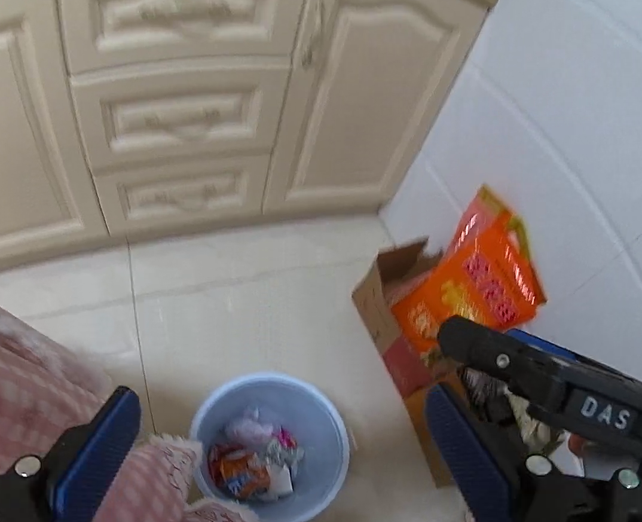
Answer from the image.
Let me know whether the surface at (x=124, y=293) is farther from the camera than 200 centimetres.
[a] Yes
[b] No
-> b
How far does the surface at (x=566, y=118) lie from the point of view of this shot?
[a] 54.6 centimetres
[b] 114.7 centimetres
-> a
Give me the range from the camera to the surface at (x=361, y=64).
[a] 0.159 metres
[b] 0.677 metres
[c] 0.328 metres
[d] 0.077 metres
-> b
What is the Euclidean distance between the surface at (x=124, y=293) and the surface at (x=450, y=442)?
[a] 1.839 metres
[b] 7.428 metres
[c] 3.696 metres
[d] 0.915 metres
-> d
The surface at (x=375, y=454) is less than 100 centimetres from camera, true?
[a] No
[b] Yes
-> b
